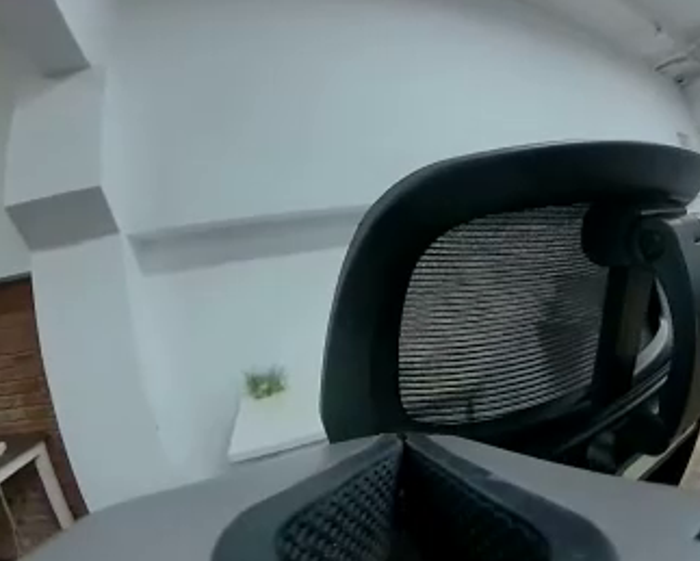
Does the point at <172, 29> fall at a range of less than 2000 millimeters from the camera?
yes
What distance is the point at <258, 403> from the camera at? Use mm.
The point at <258, 403> sits about 1291 millimeters away.
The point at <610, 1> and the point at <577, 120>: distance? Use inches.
Approximately 50.4 inches.
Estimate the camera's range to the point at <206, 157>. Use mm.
It's 1290 millimeters away.
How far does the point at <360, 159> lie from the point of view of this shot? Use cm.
Approximately 145.1 centimeters.
